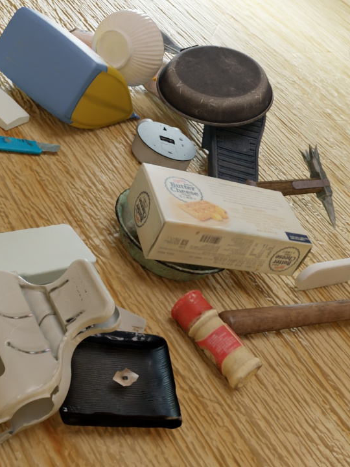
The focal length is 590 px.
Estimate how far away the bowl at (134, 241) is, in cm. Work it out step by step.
Edge pixels: (120, 193), (215, 273)
True span ≈ 15.3 cm
Span in pixels = √((215 - 120)² + (273 - 193)²) = 124 px
Distance from the camera = focal length · true span / span in pixels = 590 · 15.3 / 124 = 72.8 cm
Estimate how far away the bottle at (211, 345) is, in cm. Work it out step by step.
Edge pixels: (180, 297), (249, 378)
True span ≈ 11.2 cm
Span in pixels = √((249 - 180)² + (378 - 297)²) = 106 px
Distance from the camera = focal length · true span / span in pixels = 590 · 11.2 / 106 = 62.3 cm
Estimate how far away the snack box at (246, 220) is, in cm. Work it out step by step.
Edge pixels: (128, 207), (312, 244)
True span ≈ 22.4 cm
Span in pixels = √((312 - 128)² + (244 - 207)²) = 188 px
Distance from the camera = focal length · true span / span in pixels = 590 · 22.4 / 188 = 70.3 cm
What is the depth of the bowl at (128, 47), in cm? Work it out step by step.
Edge pixels: (104, 18), (157, 72)
True span ≈ 11.7 cm
Span in pixels = √((157 - 104)² + (72 - 18)²) = 76 px
Distance from the camera = focal length · true span / span in pixels = 590 · 11.7 / 76 = 90.8 cm
